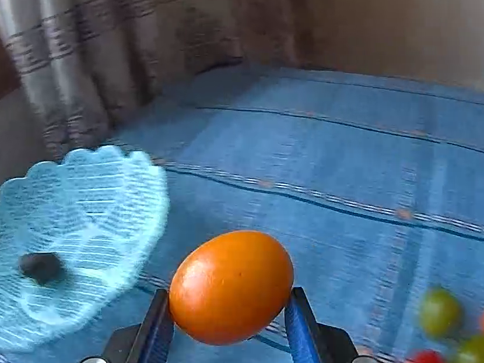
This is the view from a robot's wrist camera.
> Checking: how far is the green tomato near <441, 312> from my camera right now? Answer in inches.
Close to 7.3 inches.
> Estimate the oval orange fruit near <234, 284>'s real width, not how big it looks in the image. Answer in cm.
4.2 centimetres or so.
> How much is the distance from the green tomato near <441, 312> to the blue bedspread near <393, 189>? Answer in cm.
Roughly 14.0 centimetres in a straight line.
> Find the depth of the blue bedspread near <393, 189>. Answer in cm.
Approximately 29.9 centimetres.
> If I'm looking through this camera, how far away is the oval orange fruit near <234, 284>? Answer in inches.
Roughly 4.3 inches.
